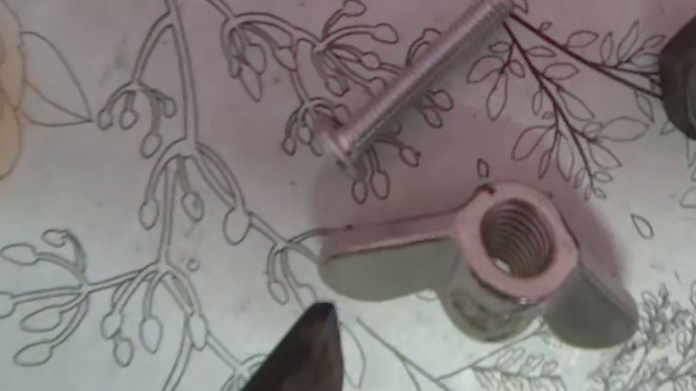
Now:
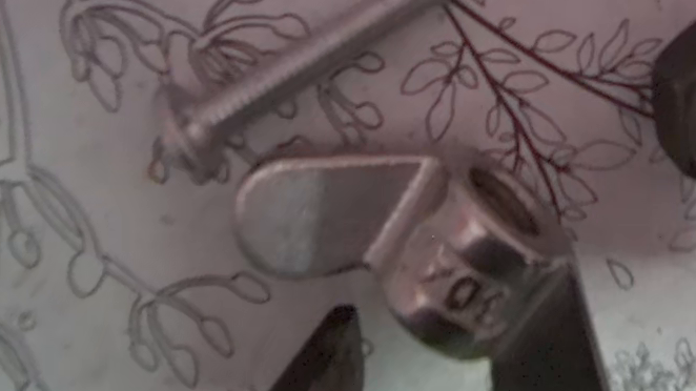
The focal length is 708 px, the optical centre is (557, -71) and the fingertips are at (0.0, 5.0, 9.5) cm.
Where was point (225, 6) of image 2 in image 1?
[337, 19]
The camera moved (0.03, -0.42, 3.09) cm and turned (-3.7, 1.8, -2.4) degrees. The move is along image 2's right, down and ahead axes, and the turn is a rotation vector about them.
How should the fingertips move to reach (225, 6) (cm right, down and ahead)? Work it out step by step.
In image 1: (337, 19)
Lens distortion: small
Corrected for the turn = (337, 19) rotated by (3.7, -1.8, 2.4) degrees = (311, -36)
Parallax in x = 311 - 225 = 86 px
Pixels from centre = 311 - 557 = -246 px
Depth = (focal length × move right - pixels from centre × move ahead) / parallax = (708 × 0.03 - (-246) × 3.09) / 86 = (21.24 - (-760.14)) / 86 = 781.38 / 86 = 9.1 cm
Right of the camera = (x - centre x) × depth / focal length = (225 - 557) × 9.1 / 708 = -4.3 cm
Down from the camera = (y - centre y) × depth / focal length = (6 - (-71)) × 9.1 / 708 = 1.0 cm
From the fingertips = (right, down, depth) - fingertips = (-4.3, 1.0, 9.1) - (0.0, 5.0, 9.5) = (-4.3, -4.0, -0.4) cm
Between the fingers? no
